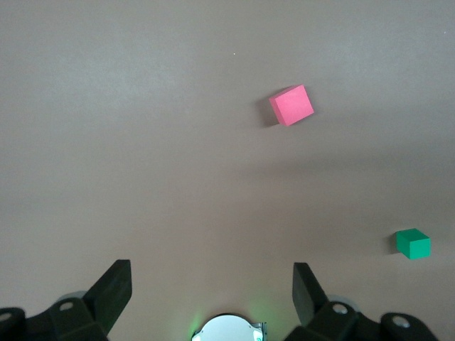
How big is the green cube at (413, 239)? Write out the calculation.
Real size ≈ 7.2 cm
Edge pixels: (413, 229), (413, 258)
Apparent size = 258 - 229 = 29 px
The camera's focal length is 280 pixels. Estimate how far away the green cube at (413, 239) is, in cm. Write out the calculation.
Depth = focal length · real size / apparent size = 280 · 7.2 / 29 = 69.5 cm
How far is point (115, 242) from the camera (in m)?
0.66
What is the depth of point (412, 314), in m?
0.76
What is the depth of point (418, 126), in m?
0.61
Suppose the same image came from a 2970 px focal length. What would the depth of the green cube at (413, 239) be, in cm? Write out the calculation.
Depth = focal length · real size / apparent size = 2970 · 7.2 / 29 = 737.4 cm
